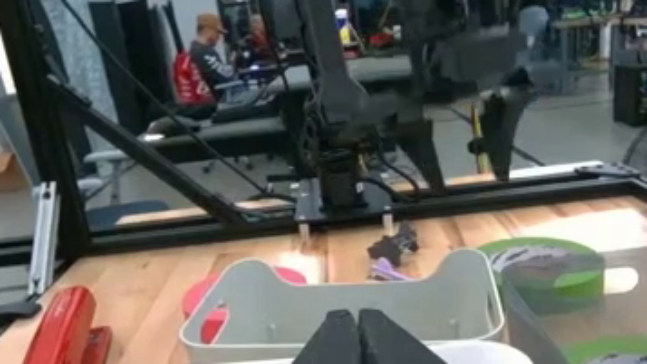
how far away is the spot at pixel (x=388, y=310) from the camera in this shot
~452 millimetres
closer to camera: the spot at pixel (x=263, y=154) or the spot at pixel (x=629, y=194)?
The spot at pixel (x=629, y=194)
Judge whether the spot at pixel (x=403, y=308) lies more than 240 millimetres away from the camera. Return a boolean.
True
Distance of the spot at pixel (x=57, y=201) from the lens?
~731 millimetres
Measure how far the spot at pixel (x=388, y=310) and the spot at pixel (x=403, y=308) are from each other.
~11 millimetres
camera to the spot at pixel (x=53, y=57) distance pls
~753 millimetres
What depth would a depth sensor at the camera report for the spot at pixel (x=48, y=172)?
~742 millimetres
